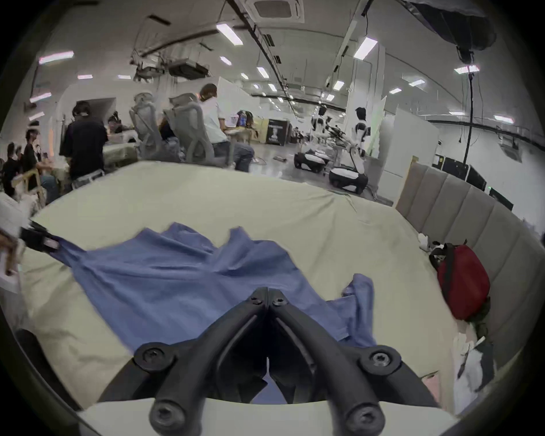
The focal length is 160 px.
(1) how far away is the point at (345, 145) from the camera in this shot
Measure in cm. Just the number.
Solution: 289.2
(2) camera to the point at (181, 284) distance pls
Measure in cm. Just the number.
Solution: 26.3
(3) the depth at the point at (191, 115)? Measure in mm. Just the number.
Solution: 953
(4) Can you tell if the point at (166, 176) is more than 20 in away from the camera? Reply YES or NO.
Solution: YES
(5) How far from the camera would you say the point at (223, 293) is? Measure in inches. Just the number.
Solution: 10.5
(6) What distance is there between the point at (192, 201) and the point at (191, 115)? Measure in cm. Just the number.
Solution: 84.2
